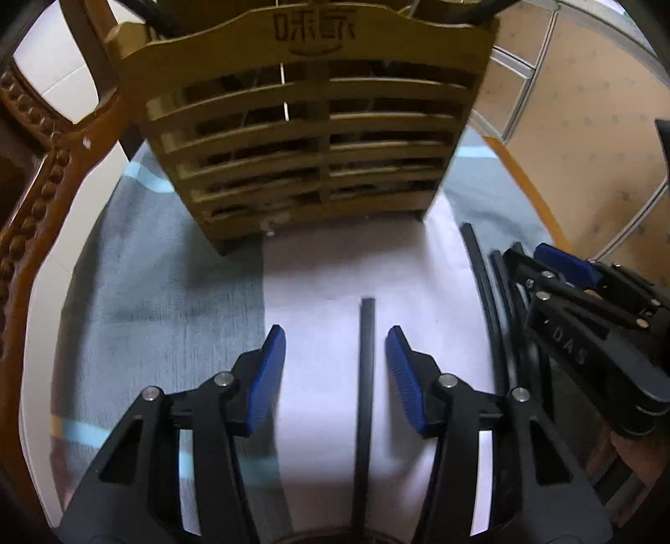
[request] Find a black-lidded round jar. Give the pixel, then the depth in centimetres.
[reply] Can't see any black-lidded round jar
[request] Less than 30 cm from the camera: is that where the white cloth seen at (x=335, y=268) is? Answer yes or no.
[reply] Yes
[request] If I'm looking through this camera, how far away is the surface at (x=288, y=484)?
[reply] 8.7 cm
